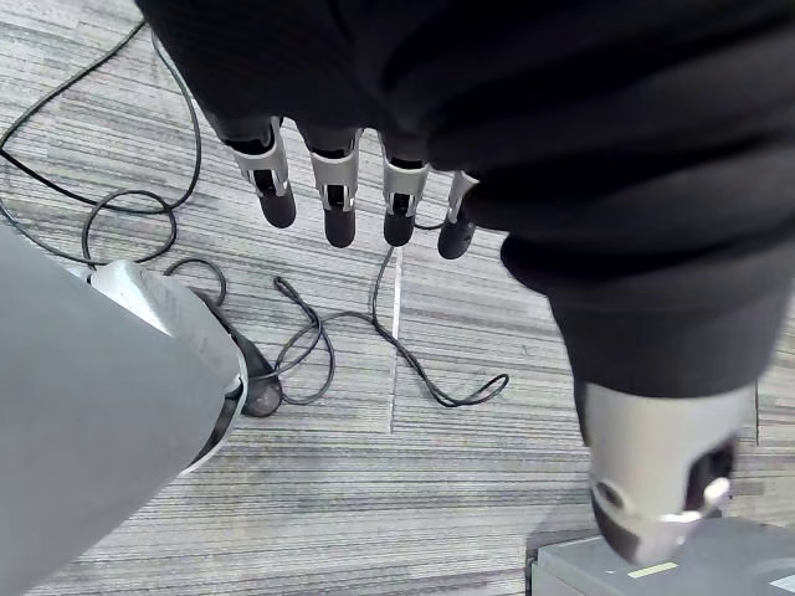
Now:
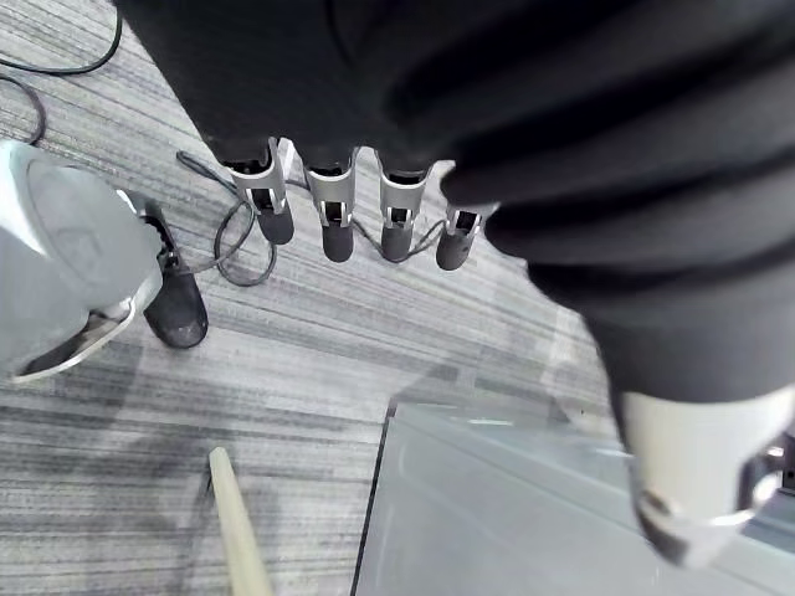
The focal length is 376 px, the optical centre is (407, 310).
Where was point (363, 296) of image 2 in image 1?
[481, 440]
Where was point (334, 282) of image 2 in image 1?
[452, 435]
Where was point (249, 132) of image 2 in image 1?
on the gripper
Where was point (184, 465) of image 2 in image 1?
out of view
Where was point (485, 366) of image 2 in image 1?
hidden
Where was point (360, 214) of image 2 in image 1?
[464, 360]
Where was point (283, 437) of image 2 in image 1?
out of view
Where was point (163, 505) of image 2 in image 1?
out of view
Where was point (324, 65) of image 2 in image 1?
on the gripper
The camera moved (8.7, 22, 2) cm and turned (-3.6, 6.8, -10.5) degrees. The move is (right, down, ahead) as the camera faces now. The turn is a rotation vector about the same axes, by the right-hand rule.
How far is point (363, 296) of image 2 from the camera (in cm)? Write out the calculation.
In image 1: (481, 440)
Lens distortion: small
With the camera's turn undone = (481, 440) rotated by (3.6, -6.8, 10.5) degrees = (413, 420)
Disparity in y = 420 - 296 = 124 px
Pixels from centre = 420 - 310 = 110 px
Depth = (focal length · move down - pixels from centre · move ahead) / disparity = (376 · 22 - 110 · 2) / 124 = (8272 - 220) / 124 = 8052 / 124 = 64.9 cm
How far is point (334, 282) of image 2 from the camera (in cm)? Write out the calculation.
In image 1: (452, 435)
Lens distortion: small
With the camera's turn undone = (452, 435) rotated by (3.6, -6.8, 10.5) degrees = (386, 411)
Disparity in y = 411 - 282 = 129 px
Pixels from centre = 411 - 310 = 101 px
Depth = (focal length · move down - pixels from centre · move ahead) / disparity = (376 · 22 - 101 · 2) / 129 = (8272 - 202) / 129 = 8070 / 129 = 62.6 cm
